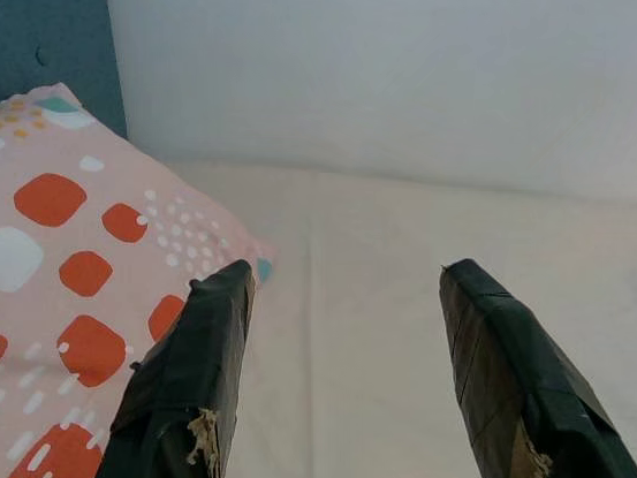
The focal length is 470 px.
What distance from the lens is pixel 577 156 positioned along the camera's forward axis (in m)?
0.848

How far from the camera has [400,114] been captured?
83.1 cm

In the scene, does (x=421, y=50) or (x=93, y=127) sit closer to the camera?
(x=93, y=127)

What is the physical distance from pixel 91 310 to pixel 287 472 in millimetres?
212

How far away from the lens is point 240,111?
84.2 centimetres

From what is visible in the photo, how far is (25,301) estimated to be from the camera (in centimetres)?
32.1

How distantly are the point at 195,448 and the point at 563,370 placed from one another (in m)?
0.054

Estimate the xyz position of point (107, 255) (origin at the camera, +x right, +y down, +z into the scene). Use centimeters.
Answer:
(-18.1, 1.4, 39.5)

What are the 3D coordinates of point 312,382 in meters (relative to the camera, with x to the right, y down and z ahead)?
(-0.006, 0.147, 0.484)

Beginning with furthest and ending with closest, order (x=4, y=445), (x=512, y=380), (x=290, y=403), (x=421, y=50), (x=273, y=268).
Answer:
1. (x=421, y=50)
2. (x=273, y=268)
3. (x=290, y=403)
4. (x=4, y=445)
5. (x=512, y=380)

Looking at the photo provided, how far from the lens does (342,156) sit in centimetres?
87.5

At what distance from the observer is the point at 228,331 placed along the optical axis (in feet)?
0.249

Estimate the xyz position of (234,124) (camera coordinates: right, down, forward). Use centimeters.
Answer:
(-15.6, -21.1, 85.5)

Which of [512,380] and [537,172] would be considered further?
[537,172]

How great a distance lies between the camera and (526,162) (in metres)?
0.861

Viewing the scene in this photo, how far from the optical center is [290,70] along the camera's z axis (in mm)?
805

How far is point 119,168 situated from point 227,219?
0.144 metres

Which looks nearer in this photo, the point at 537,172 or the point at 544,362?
the point at 544,362

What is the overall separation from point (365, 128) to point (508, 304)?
0.795 metres

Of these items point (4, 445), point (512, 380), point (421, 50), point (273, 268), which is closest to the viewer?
point (512, 380)

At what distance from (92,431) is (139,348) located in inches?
2.83

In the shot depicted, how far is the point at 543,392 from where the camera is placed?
0.217 ft

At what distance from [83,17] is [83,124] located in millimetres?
299
